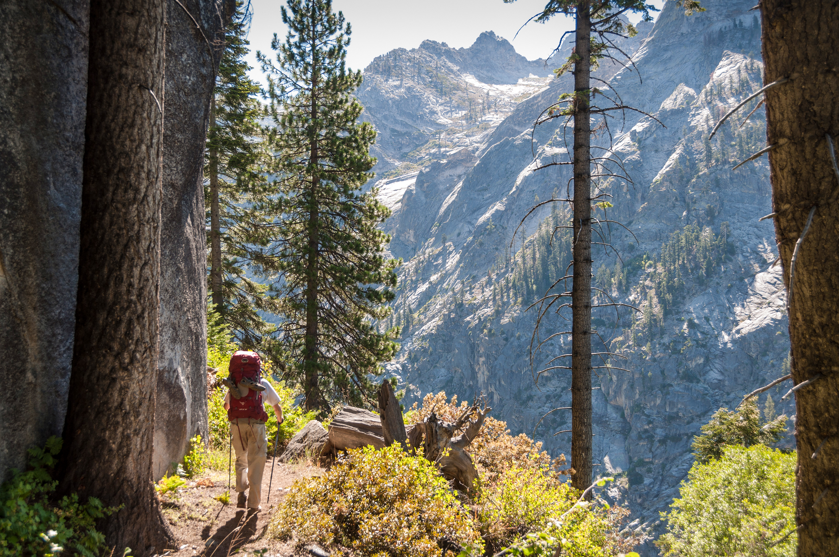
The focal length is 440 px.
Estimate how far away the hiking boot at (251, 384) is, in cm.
506.2
